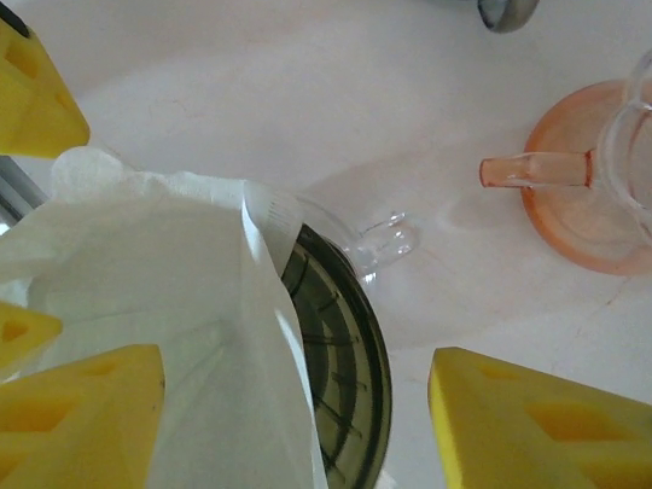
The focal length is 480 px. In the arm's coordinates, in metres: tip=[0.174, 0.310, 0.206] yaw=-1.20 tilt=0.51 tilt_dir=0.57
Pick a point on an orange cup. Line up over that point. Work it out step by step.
Orange cup: pixel (594, 187)
Spot straight below the gripper: (330, 265)
Offset right in the picture ~ 0.115 m
Offset up in the picture ~ 0.042 m
Picture right, in the arm's axes = (cos(yaw), sin(yaw)) = (cos(-1.20), sin(-1.20)) = (0.362, -0.932)
Picture up, in the arm's axes = (-sin(yaw), cos(yaw)) = (0.932, 0.362)
Move = offset right * picture right + offset up * picture up = 0.115 * (0.362, -0.932) + 0.042 * (0.932, 0.362) = (0.081, -0.092) m
New position = tip + move = (0.174, 0.310) + (0.081, -0.092) = (0.255, 0.218) m
Distance to move = sqrt(0.081**2 + (-0.092)**2) = 0.123 m
Lined up already (within 0.02 m)? 0.123 >= 0.02, so no
